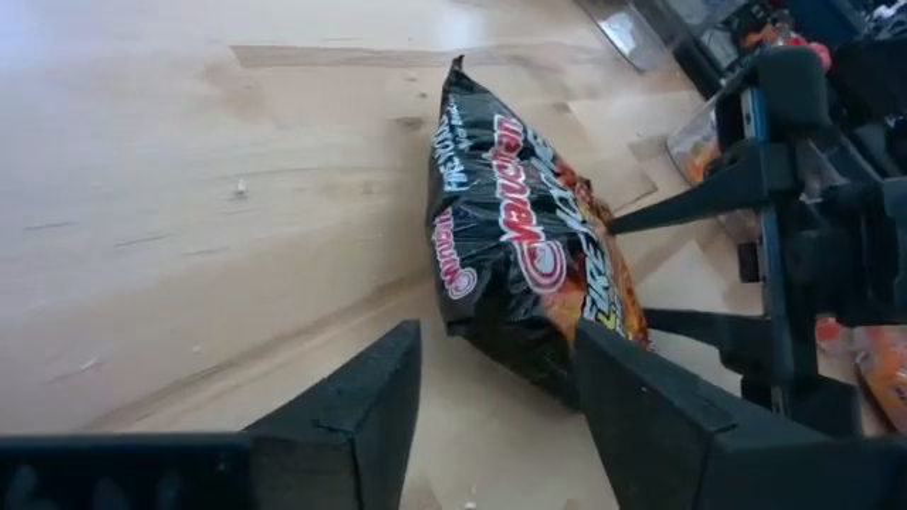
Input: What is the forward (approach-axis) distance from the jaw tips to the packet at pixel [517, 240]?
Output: That'd be 37 mm.
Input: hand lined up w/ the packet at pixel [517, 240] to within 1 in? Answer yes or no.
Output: Yes
